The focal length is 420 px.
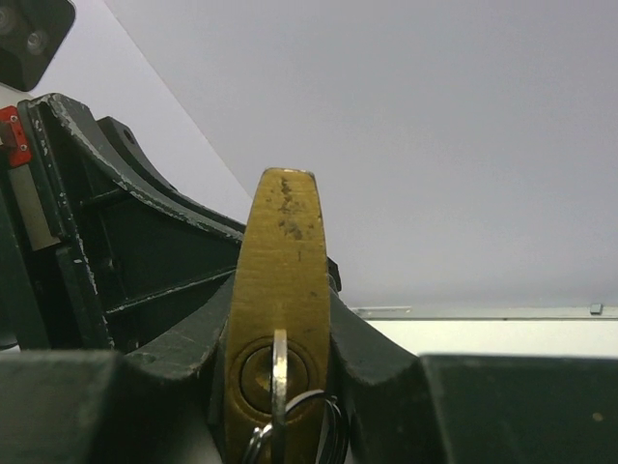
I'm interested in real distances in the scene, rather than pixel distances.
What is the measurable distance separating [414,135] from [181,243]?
54.2 centimetres

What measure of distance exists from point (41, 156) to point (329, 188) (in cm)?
66.5

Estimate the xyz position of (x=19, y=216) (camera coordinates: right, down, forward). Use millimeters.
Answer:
(-86, -5, 119)

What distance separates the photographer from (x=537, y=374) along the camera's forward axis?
3.4 cm

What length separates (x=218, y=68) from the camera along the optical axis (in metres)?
0.71

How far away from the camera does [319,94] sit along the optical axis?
2.138ft

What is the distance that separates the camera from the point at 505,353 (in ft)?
2.01

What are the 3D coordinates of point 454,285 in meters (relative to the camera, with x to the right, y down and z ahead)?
(0.264, 0.098, 0.780)

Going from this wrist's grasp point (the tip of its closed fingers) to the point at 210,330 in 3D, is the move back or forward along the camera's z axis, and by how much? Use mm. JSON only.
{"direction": "back", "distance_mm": 58}

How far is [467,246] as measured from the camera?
707mm

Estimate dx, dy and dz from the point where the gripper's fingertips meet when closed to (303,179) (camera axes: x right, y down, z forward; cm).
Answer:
(1.0, -3.0, -5.4)

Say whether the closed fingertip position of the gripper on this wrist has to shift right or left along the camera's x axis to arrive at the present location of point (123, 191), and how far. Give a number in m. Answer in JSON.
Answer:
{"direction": "left", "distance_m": 0.048}

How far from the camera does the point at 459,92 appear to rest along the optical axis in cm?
54.9

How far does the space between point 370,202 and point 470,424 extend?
0.72m

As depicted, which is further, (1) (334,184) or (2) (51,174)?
(1) (334,184)

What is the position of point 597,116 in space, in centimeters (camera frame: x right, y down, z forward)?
(32.8, -13.2, 49.2)

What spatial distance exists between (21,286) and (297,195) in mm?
88

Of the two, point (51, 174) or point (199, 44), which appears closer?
point (51, 174)

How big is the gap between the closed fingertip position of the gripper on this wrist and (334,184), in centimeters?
62.4

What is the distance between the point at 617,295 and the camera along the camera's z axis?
0.62 meters

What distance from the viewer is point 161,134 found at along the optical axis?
786mm

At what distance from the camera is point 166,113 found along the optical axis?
79.9 centimetres

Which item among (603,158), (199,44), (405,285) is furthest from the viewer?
(405,285)

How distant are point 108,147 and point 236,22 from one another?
0.57 meters

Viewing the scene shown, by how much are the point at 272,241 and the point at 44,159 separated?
8.4cm

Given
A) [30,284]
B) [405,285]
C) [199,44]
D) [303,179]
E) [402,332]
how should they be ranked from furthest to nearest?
[405,285] → [402,332] → [199,44] → [30,284] → [303,179]

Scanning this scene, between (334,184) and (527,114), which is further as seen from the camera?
(334,184)
